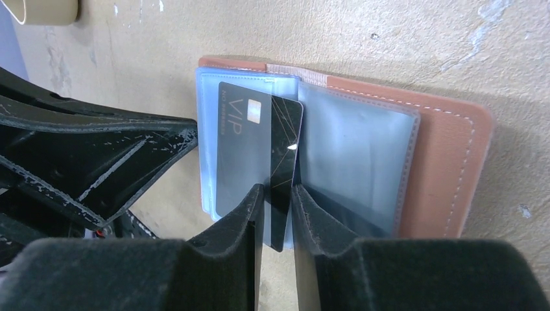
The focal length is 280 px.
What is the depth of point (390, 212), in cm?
11.4
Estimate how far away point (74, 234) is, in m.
0.153
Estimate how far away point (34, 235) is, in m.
0.138
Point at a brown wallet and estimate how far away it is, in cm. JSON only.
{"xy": [457, 122], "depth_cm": 9.4}
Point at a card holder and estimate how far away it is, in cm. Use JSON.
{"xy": [360, 131], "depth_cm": 11.4}
